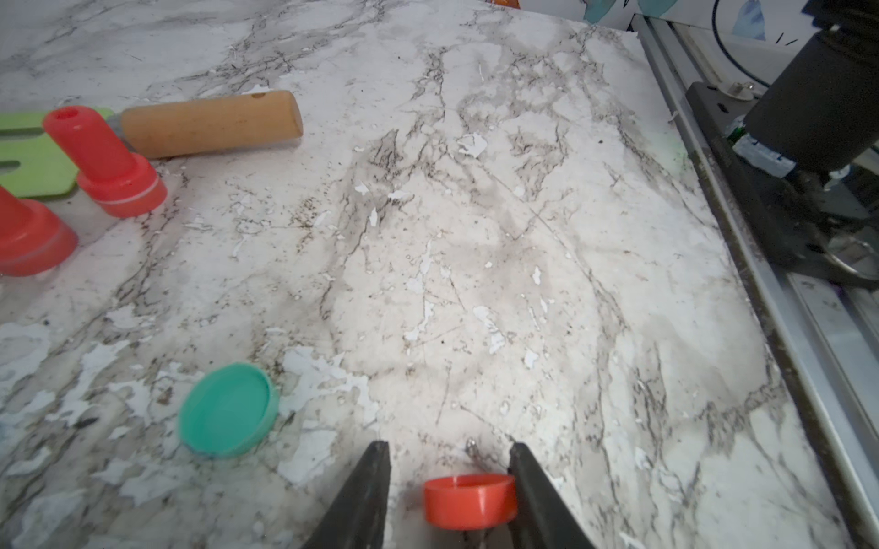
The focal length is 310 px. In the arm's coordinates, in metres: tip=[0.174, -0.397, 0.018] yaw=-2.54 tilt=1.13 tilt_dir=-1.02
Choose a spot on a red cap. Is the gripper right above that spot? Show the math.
Red cap: at (117, 178)
Spot straight below the gripper: (441, 460)
Offset right in the image ≈ -0.143 m
Offset up in the image ≈ 0.096 m
Image right, in the arm's axes = (cos(yaw), sin(yaw)) = (cos(-2.54), sin(-2.54)) = (-0.824, -0.566)
Image up, in the arm's axes = (-sin(yaw), cos(yaw)) = (0.566, -0.824)
Move = offset right × image right + offset up × image up = -0.143 × (-0.824, -0.566) + 0.096 × (0.566, -0.824) = (0.172, 0.002) m
New position = tip + move = (0.174, -0.397) + (0.172, 0.002) = (0.346, -0.395) m
Distance to move = √(0.172² + 0.002²) = 0.172 m
Lined up (within 0.02 m)? 0.172 ≥ 0.02, so no
